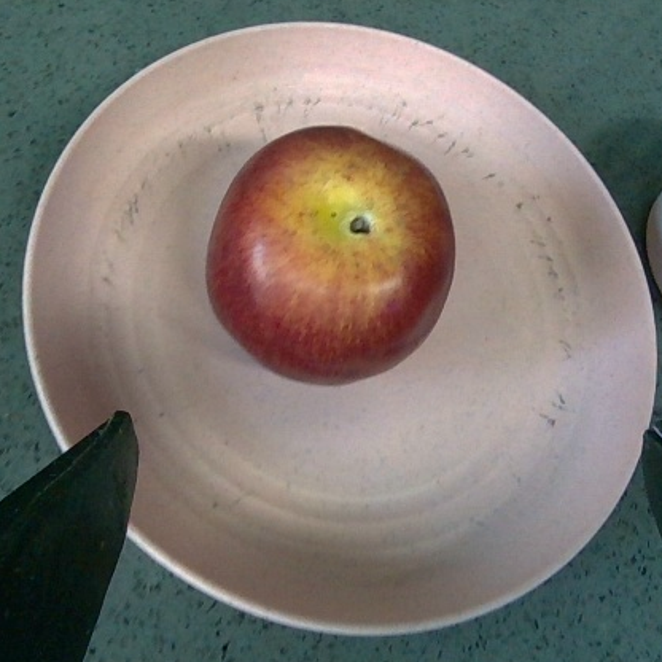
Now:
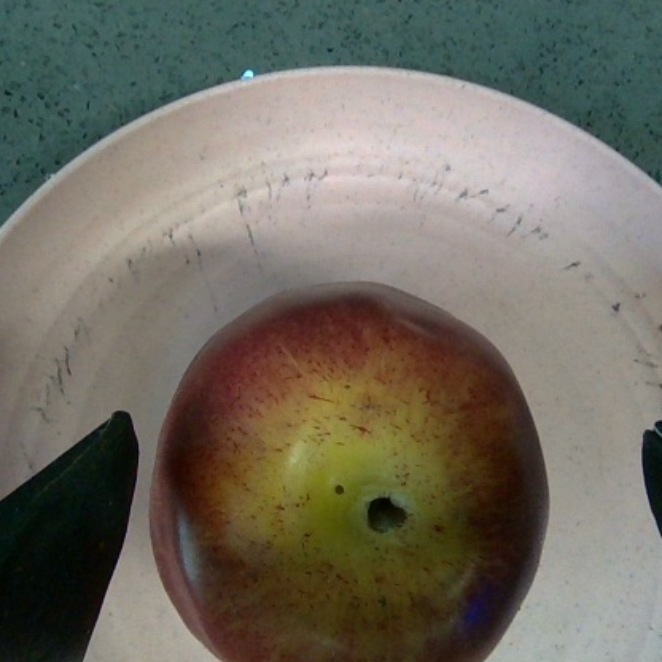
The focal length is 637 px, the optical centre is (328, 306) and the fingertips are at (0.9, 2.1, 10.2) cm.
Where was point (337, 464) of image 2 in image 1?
[333, 196]
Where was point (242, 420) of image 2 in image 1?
[280, 169]
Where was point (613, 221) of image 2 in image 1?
[517, 145]
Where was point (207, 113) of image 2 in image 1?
[241, 46]
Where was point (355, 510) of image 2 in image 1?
[343, 224]
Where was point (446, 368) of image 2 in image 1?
[396, 156]
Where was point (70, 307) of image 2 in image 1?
[140, 168]
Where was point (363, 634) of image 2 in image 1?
[345, 281]
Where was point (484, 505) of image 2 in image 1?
[415, 220]
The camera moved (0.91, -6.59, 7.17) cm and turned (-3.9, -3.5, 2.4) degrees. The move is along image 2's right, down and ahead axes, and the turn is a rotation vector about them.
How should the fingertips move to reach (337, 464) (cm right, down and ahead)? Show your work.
Same point in image 1: (333, 196)
Lens distortion: small
With the camera's turn undone = (333, 196) rotated by (3.9, 3.5, -2.4) degrees = (367, 150)
Shift in y = 150 - 464 = -314 px
Pixels from centre = 150 - 306 = -156 px
Depth = (focal length * move down - pixels from centre * move ahead) / shift = (637 * (-6.59) - (-156) * 7.17) / (-314) = (-4197.83 - (-1118.52)) / (-314) = -3079.31 / (-314) = 9.8 cm
Right of the camera = (x - centre x) * depth / focal length = (337 - 328) * 9.8 / 637 = 0.1 cm
Down from the camera = (y - centre y) * depth / focal length = (464 - 306) * 9.8 / 637 = 2.4 cm
Offset = (right, down, depth) - fingertips = (0.1, 2.4, 9.8) - (0.9, 2.1, 10.2) = (-0.8, 0.3, -0.4) cm
Between the fingers? yes
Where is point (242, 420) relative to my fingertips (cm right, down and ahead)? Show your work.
Same point in image 1: (280, 169)
Lens distortion: small
With the camera's turn undone = (280, 169) rotated by (3.9, 3.5, -2.4) degrees = (312, 125)
Shift in y = 125 - 420 = -295 px
Pixels from centre = 125 - 306 = -181 px
Depth = (focal length * move down - pixels from centre * move ahead) / shift = (637 * (-6.59) - (-181) * 7.17) / (-295) = (-4197.83 - (-1297.77)) / (-295) = -2900.06 / (-295) = 9.8 cm
Right of the camera = (x - centre x) * depth / focal length = (242 - 328) * 9.8 / 637 = -1.3 cm
Down from the camera = (y - centre y) * depth / focal length = (420 - 306) * 9.8 / 637 = 1.8 cm
Offset = (right, down, depth) - fingertips = (-1.3, 1.8, 9.8) - (0.9, 2.1, 10.2) = (-2.2, -0.3, -0.4) cm
Between the fingers? maybe
